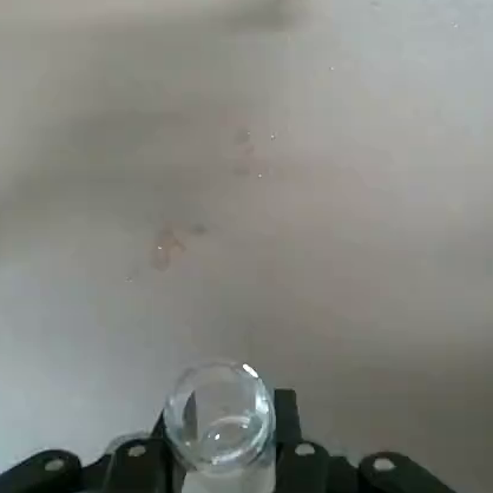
the vial at <218, 414> width across = 3.0 cm
the vial at <218, 414> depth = 13.0 cm
